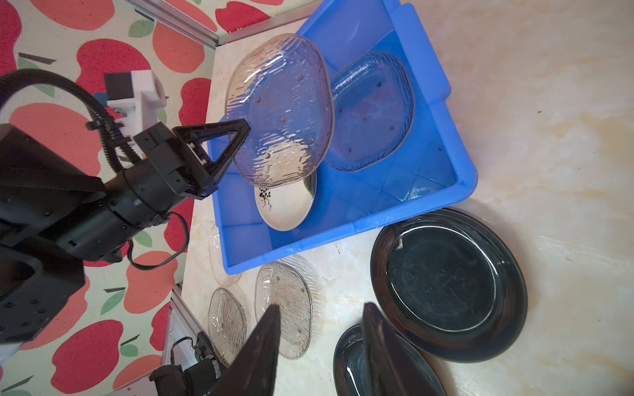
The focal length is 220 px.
With the wrist camera held in place, toward which side should the black plate at 447,279 be moved to centre it horizontally in the image?
left
The blue plastic bin at 426,178 must be brought in line with the gripper. Does it move left or right in the image?
left
To drag the black plate at 447,279 across to the blue plastic bin at 426,178, does it go up or down in the image?
up
